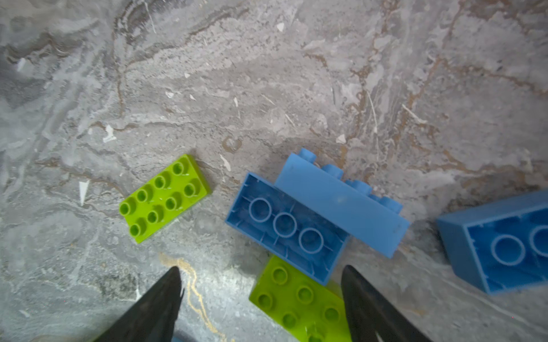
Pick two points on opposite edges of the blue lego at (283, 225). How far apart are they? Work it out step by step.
True span ≈ 6.6 cm
Opposite edges: (237, 195), (337, 260)
Span in pixels = √((337 − 237)² + (260 − 195)²) = 119 px
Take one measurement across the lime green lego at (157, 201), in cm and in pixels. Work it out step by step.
True span ≈ 6.8 cm
Opposite edges: (127, 223), (200, 171)
Span in pixels = √((200 − 127)² + (223 − 171)²) = 90 px
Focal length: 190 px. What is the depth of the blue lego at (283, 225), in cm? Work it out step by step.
Depth = focal length × true span / span in pixels = 190 × 6.6 / 119 = 10.5 cm
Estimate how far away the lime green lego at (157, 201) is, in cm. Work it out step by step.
Depth = focal length × true span / span in pixels = 190 × 6.8 / 90 = 14.4 cm
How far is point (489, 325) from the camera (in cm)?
11.1
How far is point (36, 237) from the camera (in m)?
0.172
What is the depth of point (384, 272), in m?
0.122
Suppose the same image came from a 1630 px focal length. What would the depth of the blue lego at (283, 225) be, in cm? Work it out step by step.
Depth = focal length × true span / span in pixels = 1630 × 6.6 / 119 = 90.4 cm
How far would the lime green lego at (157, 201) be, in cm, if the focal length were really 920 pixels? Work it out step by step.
Depth = focal length × true span / span in pixels = 920 × 6.8 / 90 = 69.5 cm
